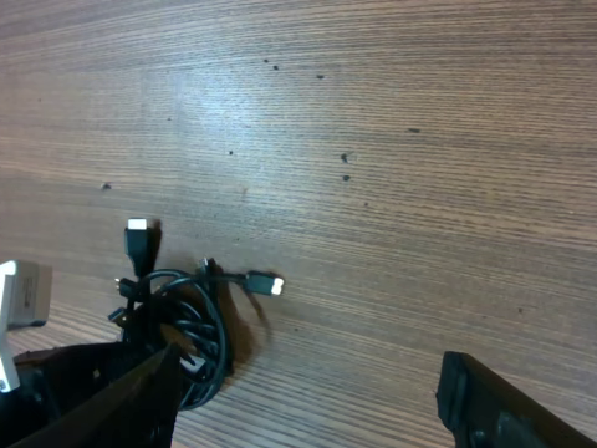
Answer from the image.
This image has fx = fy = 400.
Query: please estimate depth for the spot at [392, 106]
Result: roughly 25.7 cm
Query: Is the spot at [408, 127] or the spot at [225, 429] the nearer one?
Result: the spot at [408, 127]
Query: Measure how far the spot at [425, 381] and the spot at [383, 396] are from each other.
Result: roughly 3.2 cm
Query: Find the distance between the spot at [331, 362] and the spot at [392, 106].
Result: roughly 18.3 cm
